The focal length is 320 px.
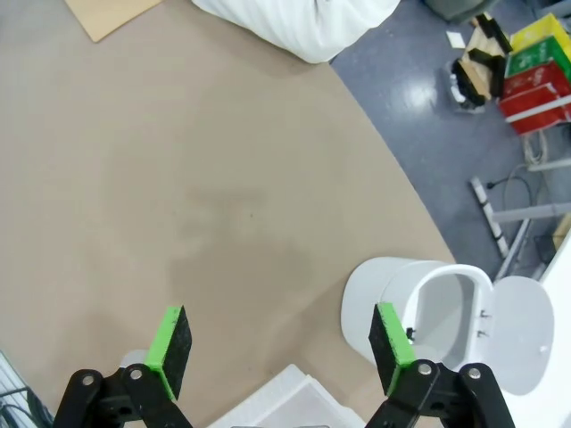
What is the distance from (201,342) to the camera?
35.6 centimetres

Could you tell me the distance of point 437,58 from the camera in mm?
1548

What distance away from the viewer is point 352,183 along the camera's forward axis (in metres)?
0.407

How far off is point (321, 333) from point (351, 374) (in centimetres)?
8.0

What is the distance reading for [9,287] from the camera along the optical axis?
0.972 ft

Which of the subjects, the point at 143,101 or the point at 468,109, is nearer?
the point at 143,101

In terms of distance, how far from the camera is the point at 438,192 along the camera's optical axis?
1.515 m

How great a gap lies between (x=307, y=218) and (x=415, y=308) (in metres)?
0.170

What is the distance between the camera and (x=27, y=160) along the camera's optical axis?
1.007ft

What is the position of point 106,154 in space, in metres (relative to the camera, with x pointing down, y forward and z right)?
(-0.081, 0.335, -0.209)

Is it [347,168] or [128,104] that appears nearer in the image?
[128,104]

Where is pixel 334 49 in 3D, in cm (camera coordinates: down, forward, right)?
(-21.5, 35.8, 6.0)

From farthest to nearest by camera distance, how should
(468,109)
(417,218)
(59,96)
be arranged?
(468,109), (417,218), (59,96)

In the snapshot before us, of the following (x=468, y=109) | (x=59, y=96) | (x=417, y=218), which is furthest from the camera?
(x=468, y=109)

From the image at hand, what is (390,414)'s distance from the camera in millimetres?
75

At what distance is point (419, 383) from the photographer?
8.3 cm

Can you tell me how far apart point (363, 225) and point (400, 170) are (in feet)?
0.316

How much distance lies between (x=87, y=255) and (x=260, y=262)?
207 mm

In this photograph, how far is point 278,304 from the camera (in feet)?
1.247

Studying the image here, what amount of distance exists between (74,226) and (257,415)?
0.297m

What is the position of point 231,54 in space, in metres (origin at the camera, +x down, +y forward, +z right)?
(-0.216, 0.373, -0.069)

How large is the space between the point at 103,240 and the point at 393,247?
1.193 ft

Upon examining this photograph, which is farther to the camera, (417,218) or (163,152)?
(417,218)
